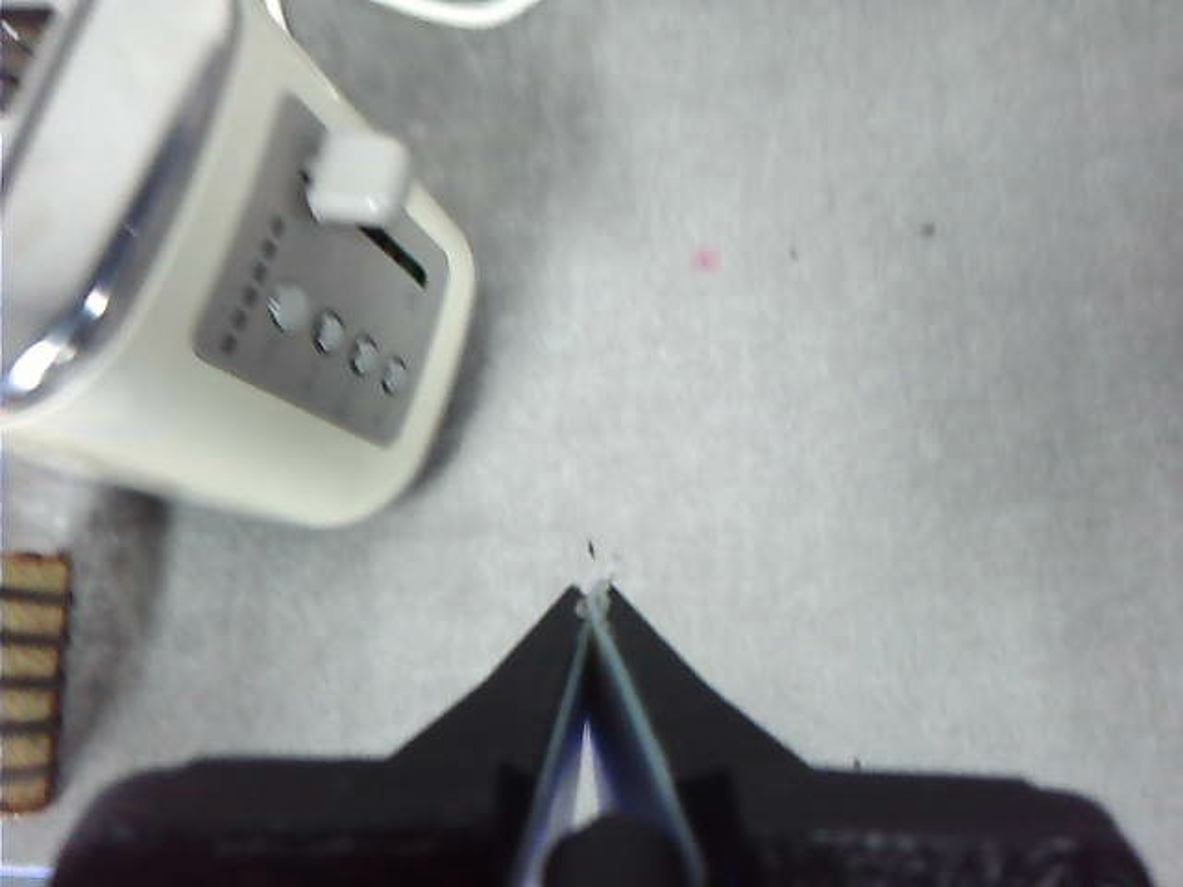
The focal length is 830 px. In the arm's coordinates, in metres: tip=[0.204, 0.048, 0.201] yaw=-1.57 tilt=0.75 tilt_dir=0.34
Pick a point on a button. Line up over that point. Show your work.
Button: pixel (326, 328)
Spot straight below the gripper: (752, 674)
Gap right in the picture ~ -0.118 m
Gap up in the picture ~ 0.101 m
Picture right, in the arm's axes = (cos(yaw), sin(yaw)) = (cos(-1.57), sin(-1.57)) = (0.001, -1.000)
Picture up, in the arm's axes = (-sin(yaw), cos(yaw)) = (1.000, 0.001)
Move = gap right * picture right + gap up * picture up = -0.118 * (0.001, -1.000) + 0.101 * (1.000, 0.001) = (0.101, 0.118) m
New position = tip + move = (0.204, 0.048) + (0.101, 0.118) = (0.305, 0.166) m
Distance to move = sqrt(0.101**2 + 0.118**2) = 0.155 m
Already lined up (within 0.02 m)? 0.155 >= 0.02, so no
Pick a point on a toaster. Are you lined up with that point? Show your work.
Toaster: pixel (241, 285)
Spot straight below the gripper: (752, 674)
Gap right in the picture ~ -0.119 m
Gap up in the picture ~ 0.096 m
Picture right, in the arm's axes = (cos(yaw), sin(yaw)) = (cos(-1.57), sin(-1.57)) = (0.001, -1.000)
Picture up, in the arm's axes = (-sin(yaw), cos(yaw)) = (1.000, 0.001)
Move = gap right * picture right + gap up * picture up = -0.119 * (0.001, -1.000) + 0.096 * (1.000, 0.001) = (0.096, 0.119) m
New position = tip + move = (0.204, 0.048) + (0.096, 0.119) = (0.300, 0.167) m
Distance to move = sqrt(0.096**2 + 0.119**2) = 0.153 m
Lined up (within 0.02 m)? 0.153 >= 0.02, so no
